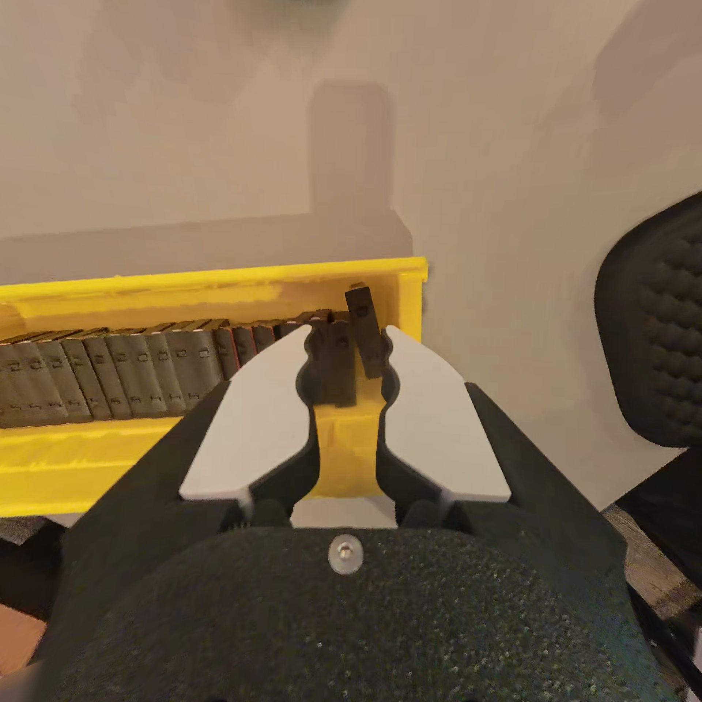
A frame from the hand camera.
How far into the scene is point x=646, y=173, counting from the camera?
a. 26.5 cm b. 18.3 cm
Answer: b.
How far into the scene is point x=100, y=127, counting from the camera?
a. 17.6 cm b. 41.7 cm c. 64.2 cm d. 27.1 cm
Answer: a.
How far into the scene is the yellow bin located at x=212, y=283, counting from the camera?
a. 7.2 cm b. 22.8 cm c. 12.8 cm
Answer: c.
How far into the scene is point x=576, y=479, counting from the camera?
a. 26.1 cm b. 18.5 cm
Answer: a.
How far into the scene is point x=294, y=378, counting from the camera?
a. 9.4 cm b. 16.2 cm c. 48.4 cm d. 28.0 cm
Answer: a.
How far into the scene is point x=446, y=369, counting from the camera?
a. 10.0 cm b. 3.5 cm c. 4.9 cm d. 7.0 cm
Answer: a.
